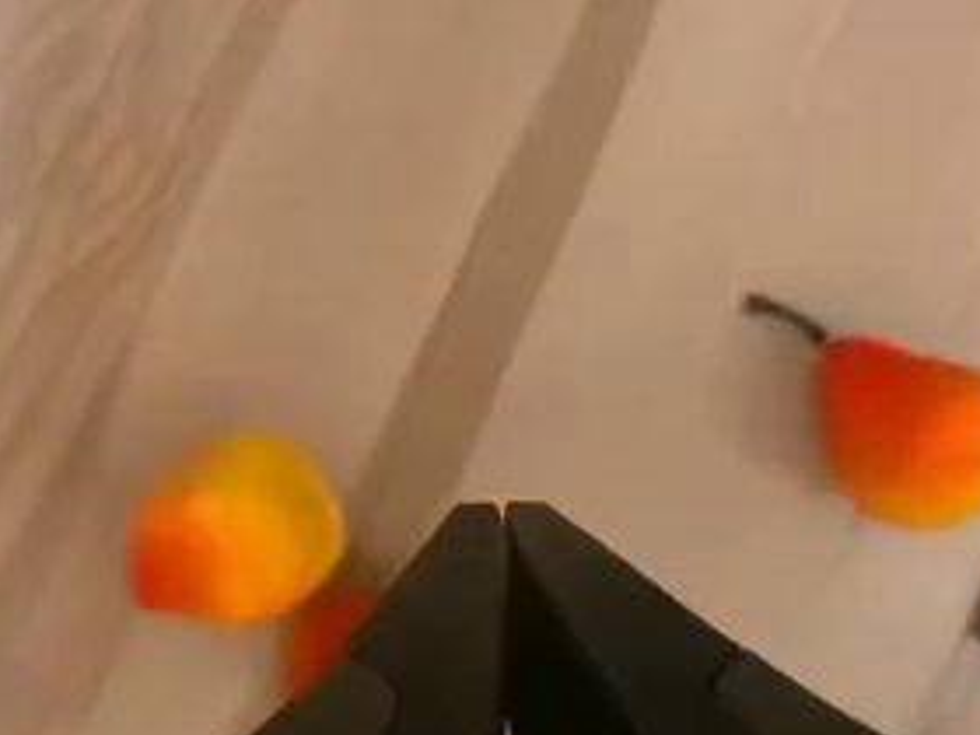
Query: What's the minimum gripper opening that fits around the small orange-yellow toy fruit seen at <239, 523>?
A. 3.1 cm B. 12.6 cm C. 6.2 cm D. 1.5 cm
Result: A
